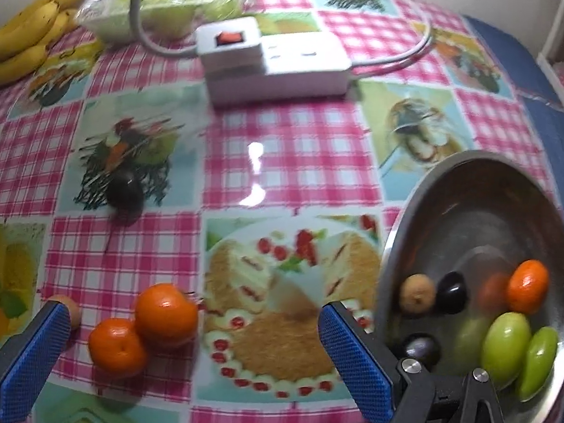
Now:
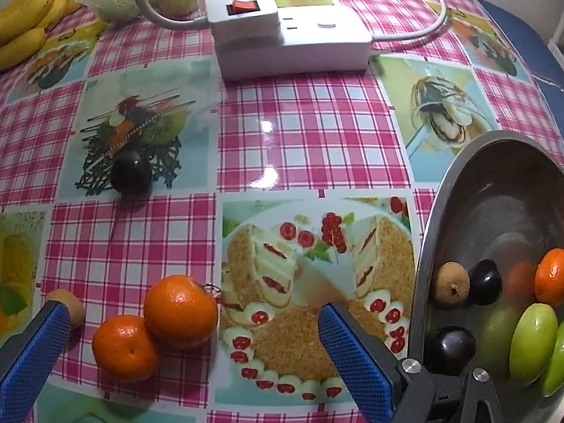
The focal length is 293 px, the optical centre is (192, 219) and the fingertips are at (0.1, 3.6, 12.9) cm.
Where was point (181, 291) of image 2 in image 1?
[167, 297]
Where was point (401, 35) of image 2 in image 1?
[382, 59]
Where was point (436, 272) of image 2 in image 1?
[401, 284]
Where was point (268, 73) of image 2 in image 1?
[253, 99]
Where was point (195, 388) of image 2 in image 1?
[179, 386]
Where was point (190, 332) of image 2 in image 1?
[174, 333]
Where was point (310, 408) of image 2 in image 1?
[285, 406]
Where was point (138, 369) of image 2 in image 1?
[128, 366]
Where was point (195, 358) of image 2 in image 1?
[180, 358]
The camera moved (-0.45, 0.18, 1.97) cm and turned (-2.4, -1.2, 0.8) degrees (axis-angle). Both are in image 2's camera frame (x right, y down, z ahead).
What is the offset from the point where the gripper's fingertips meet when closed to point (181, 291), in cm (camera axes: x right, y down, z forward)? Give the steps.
Match in image 1: (167, 297)
Lens distortion: small
Without the rotation = (167, 297) rotated by (2.4, 1.2, -0.8) degrees = (174, 284)
Shift in x = 174 - 181 = -7 px, too small to triangulate
Estimated depth: about 12.6 cm
Right of the camera = (x - centre x) * depth / focal length = (181 - 192) * 12.6 / 293 = -0.5 cm
Down from the camera = (y - centre y) * depth / focal length = (291 - 219) * 12.6 / 293 = 3.1 cm
From the fingertips = (right, down, depth) - fingertips = (-0.5, 3.1, 12.6) - (0.1, 3.6, 12.9) = (-0.6, -0.5, -0.3) cm
Between the fingers? yes
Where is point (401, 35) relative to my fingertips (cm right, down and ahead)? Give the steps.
Match in image 1: (382, 59)
Lens distortion: too large to triangulate
Estimated depth: about 15.6 cm
Right of the camera: about 16.9 cm
Down from the camera: about -14.9 cm
From the fingertips = (right, down, depth) - fingertips = (16.9, -14.9, 15.6) - (0.1, 3.6, 12.9) = (16.8, -18.5, 2.7) cm
Between the fingers? no
